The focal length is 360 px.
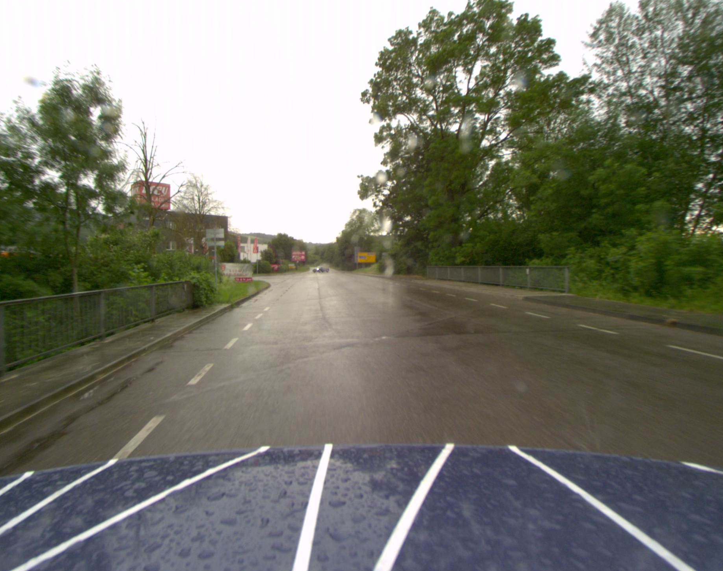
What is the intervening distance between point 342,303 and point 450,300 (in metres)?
4.24

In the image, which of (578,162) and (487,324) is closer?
(487,324)

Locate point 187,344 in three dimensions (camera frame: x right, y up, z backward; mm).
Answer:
(-3838, -1289, -7640)

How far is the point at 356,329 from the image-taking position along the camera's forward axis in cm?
892

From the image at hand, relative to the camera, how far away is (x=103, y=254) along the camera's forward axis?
44.0 ft

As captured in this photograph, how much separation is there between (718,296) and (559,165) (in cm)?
1202

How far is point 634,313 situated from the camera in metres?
10.5

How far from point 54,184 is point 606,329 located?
565 inches

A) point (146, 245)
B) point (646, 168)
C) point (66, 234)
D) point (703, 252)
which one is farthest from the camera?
point (646, 168)

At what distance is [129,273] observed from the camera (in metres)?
11.5

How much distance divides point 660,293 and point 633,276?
812mm

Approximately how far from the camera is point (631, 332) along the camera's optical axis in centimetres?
822

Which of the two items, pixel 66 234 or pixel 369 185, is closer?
pixel 66 234

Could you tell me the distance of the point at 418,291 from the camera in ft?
61.0

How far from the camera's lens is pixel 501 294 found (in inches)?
592

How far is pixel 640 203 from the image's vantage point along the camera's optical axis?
57.8 ft

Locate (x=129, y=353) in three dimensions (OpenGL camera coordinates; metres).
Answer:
(-4.31, -1.25, -6.33)

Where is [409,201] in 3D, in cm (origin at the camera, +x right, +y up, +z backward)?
(365, 672, -2873)

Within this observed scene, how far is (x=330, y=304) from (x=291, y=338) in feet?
20.0

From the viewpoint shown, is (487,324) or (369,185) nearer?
(487,324)

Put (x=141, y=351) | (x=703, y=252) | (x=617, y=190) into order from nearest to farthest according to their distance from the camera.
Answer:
(x=141, y=351)
(x=703, y=252)
(x=617, y=190)

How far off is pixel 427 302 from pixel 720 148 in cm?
1752

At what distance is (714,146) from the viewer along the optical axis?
772 inches
